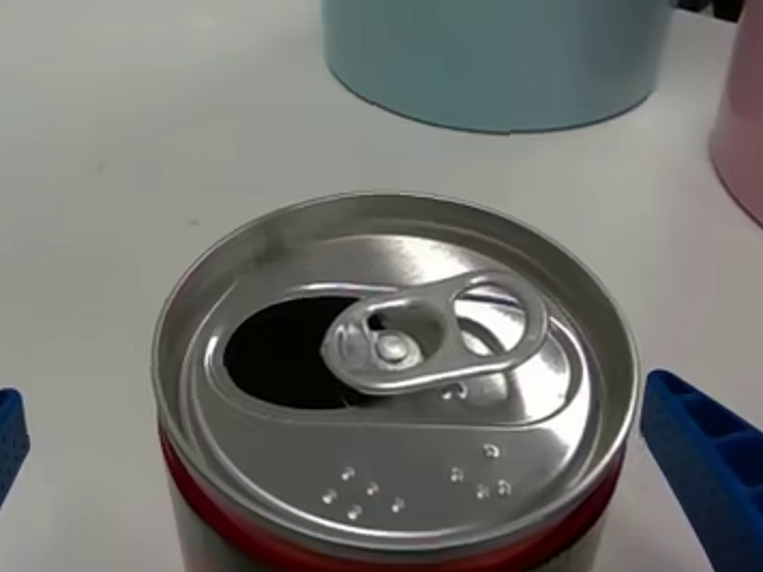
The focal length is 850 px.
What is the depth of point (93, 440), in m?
0.207
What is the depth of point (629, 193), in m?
0.290
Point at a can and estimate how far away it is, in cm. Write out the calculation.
Position in the image: (393, 487)
Edges: (178, 520), (601, 520)
Apparent size = 601 − 178 = 423 px
Physical size ≈ 4.2 cm
Depth = focal length × physical size ÷ apparent size = 850 × 4.2 ÷ 423 = 8.4 cm
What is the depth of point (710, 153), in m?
0.307
